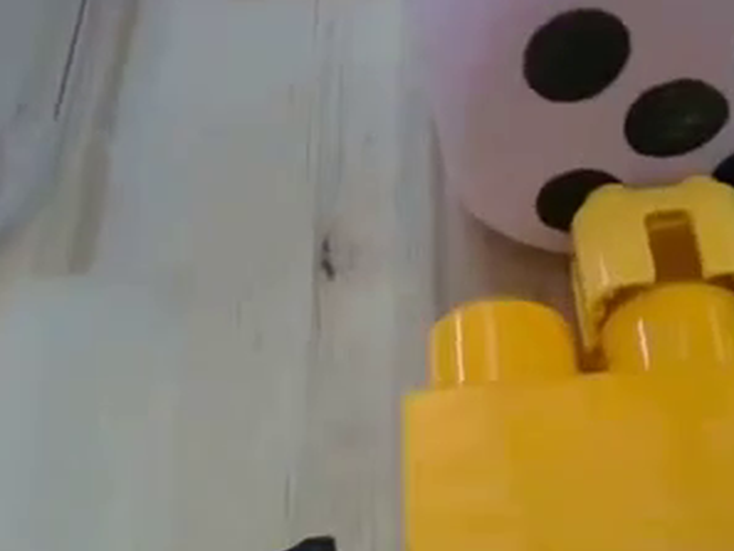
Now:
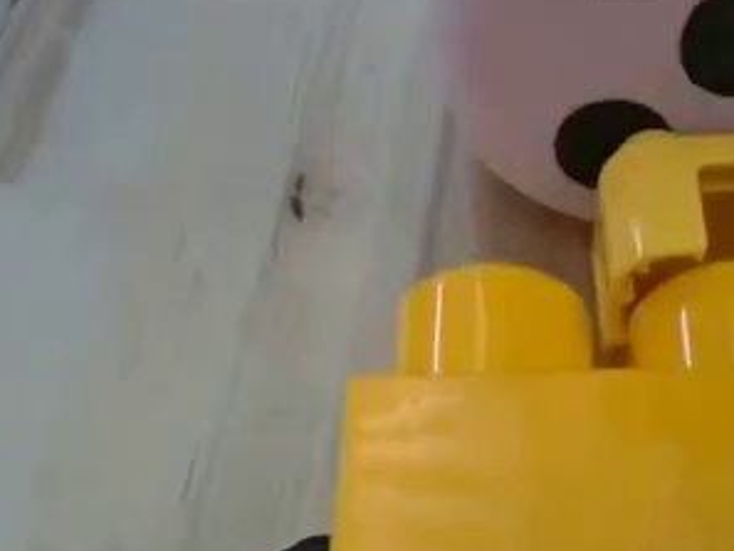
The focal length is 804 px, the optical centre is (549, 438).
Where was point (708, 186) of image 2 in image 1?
[653, 226]
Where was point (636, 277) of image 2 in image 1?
[604, 300]
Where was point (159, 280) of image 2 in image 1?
[229, 341]
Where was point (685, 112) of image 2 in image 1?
[633, 172]
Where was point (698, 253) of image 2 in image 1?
[649, 281]
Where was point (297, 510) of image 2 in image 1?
[376, 508]
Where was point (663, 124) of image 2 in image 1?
[617, 181]
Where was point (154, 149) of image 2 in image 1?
[201, 231]
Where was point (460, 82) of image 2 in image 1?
[458, 165]
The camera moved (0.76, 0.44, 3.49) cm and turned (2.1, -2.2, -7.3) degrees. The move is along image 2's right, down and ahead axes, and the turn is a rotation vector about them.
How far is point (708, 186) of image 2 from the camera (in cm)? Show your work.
In image 1: (653, 226)
Lens distortion: small
With the camera's turn undone = (653, 226) rotated by (-2.1, 2.2, 7.3) degrees = (708, 273)
Disparity in y = 273 - 186 = 87 px
Pixels from centre = 273 - 438 = -165 px
Depth = (focal length * move down - pixels from centre * move ahead) / disparity = (804 * 0.44 - (-165) * 3.49) / 87 = (353.76 - (-575.85)) / 87 = 929.61 / 87 = 10.7 cm
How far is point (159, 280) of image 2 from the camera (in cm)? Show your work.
In image 1: (229, 341)
Lens distortion: small
With the camera's turn undone = (229, 341) rotated by (-2.1, 2.2, 7.3) degrees = (278, 335)
Disparity in x = 278 - 159 = 119 px
Pixels from centre = 278 - 549 = -271 px
Depth = (focal length * move right - pixels from centre * move ahead) / disparity = (804 * 0.76 - (-271) * 3.49) / 119 = (611.04 - (-945.79)) / 119 = 1556.83 / 119 = 13.1 cm
